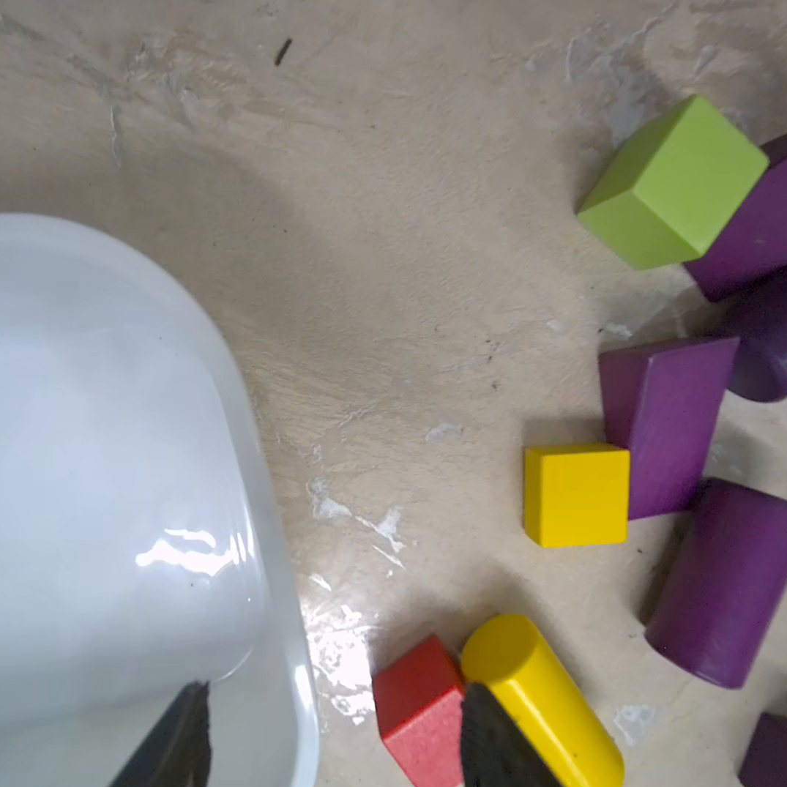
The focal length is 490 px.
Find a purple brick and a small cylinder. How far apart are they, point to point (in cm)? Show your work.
Purple brick: at (661, 382), depth ≈ 15.2 cm
Small cylinder: at (749, 532), depth ≈ 15.7 cm
Offset across the image ≈ 5.4 cm
Depth offset = 15.7 − 15.2 = 0.5 cm
Straight-line distance = √(offset across the image² + depth offset²) = √(5.4² + 0.5²) = 5.4 cm
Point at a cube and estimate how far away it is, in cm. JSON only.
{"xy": [680, 175], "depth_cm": 13.7}
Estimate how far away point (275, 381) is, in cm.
17.1
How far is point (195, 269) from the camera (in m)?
0.17
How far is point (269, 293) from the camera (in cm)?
16.7
